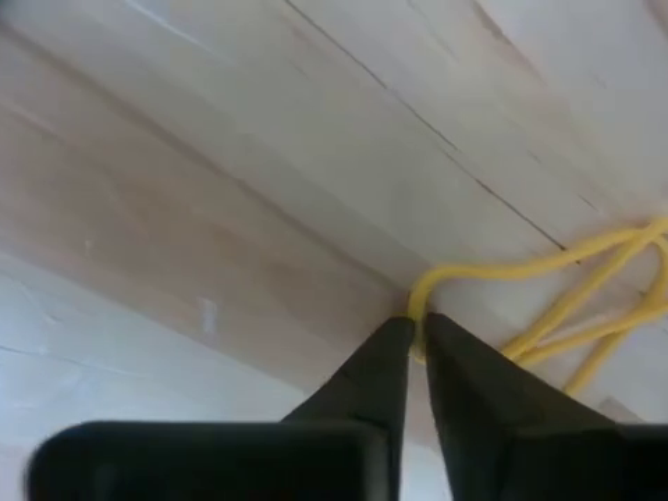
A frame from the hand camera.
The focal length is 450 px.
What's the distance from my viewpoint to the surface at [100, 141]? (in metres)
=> 0.082 metres.
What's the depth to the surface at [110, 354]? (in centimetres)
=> 9.9 centimetres.
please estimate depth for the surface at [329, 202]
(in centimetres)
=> 9.3 centimetres.
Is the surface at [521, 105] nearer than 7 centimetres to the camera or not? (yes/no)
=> No.
